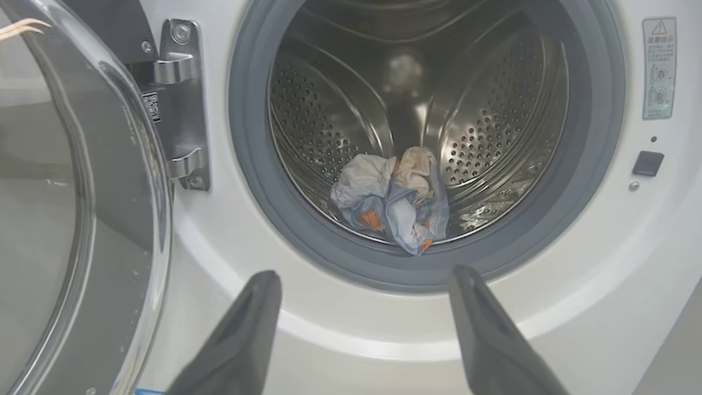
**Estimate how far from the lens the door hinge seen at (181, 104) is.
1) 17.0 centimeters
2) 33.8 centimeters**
2

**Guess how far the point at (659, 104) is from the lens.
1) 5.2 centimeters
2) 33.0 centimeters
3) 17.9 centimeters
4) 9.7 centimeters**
2

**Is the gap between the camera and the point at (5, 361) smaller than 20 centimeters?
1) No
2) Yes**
1

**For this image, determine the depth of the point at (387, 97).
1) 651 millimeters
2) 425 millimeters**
1

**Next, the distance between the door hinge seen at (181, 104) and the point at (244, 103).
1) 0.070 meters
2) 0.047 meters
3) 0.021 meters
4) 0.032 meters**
2

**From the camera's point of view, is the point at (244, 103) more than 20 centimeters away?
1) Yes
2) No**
1

